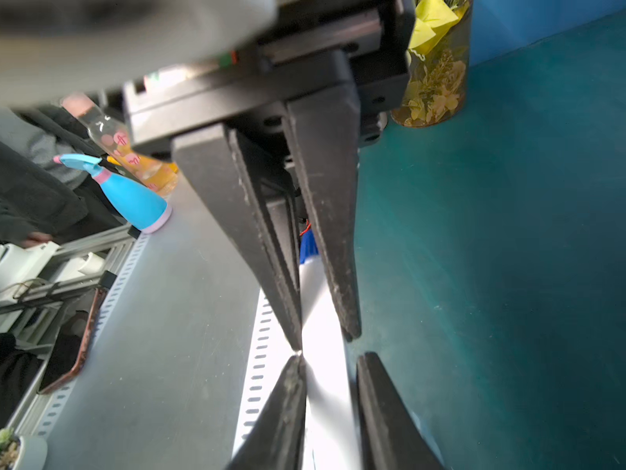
Between the surface at <475, 276> and the surface at <105, 252>, the one lying at greater depth is the surface at <105, 252>.
Measured from the camera, the surface at <563, 76> is 41.3 centimetres away.
From the camera, the surface at <567, 336> is more distant than the surface at <358, 15> by 17.8 centimetres.
In this image, the depth of the surface at <333, 213> is roughly 8.4 centimetres.
As far as I can tell, the surface at <429, 136> is 46.2 centimetres from the camera.
The distance of the surface at <358, 15> from the surface at <429, 136> is about 46.0 centimetres.
